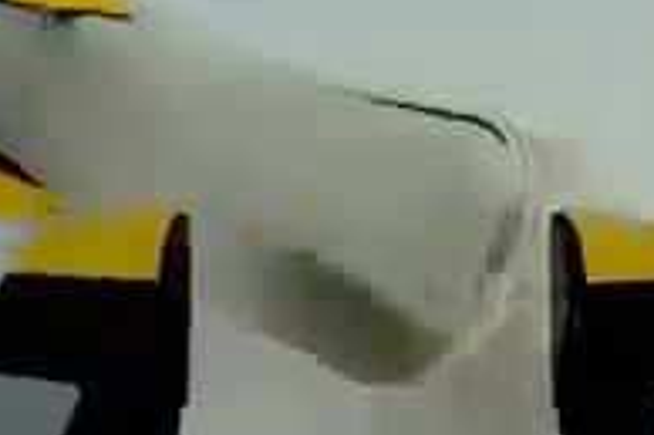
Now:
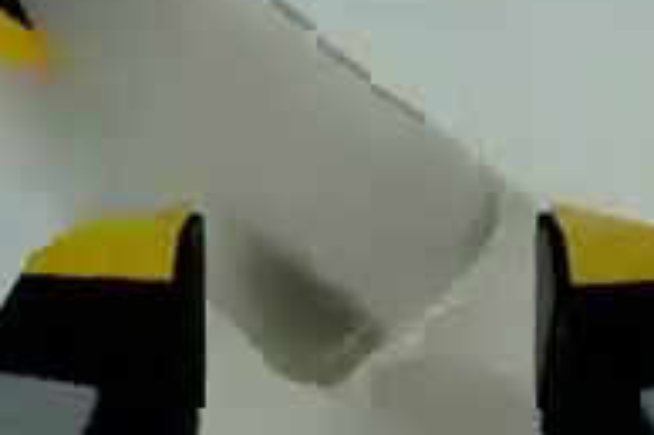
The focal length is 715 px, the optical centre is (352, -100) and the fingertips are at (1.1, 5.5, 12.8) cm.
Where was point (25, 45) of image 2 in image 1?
[28, 199]
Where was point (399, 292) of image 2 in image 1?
[448, 298]
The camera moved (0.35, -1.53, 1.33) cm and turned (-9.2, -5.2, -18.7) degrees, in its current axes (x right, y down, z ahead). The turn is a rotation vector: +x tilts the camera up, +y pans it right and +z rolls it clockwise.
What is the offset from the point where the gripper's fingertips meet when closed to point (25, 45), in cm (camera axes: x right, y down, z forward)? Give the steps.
Same point in image 1: (28, 199)
Lens distortion: too large to triangulate
Depth by eye ≈ 21.4 cm
Right of the camera ≈ -10.8 cm
Down from the camera ≈ 4.8 cm
Offset = (right, down, depth) - fingertips = (-10.8, 4.8, 21.4) - (1.1, 5.5, 12.8) = (-11.9, -0.7, 8.6) cm
Would the fingertips close on that exact spot? no
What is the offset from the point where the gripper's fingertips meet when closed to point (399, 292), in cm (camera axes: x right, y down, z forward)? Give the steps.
Same point in image 1: (448, 298)
Lens distortion: significant, but it mostly cancels in the depth
Corrected for the turn = (448, 298) rotated by (9.2, 5.2, 18.7) degrees = (397, 182)
Disparity in y = 182 - 292 = -110 px
Pixels from centre = 182 - (-100) = 282 px
Depth = (focal length * move down - pixels from centre * move ahead) / disparity = (715 * (-1.53) - 282 * 1.33) / (-110) = (-1093.95 - 375.06) / (-110) = -1469.01 / (-110) = 13.4 cm
Right of the camera ≈ 1.0 cm
Down from the camera ≈ 8.3 cm
Offset = (right, down, depth) - fingertips = (1.0, 8.3, 13.4) - (1.1, 5.5, 12.8) = (-0.1, 2.8, 0.6) cm
Would the fingertips close on that exact spot? no
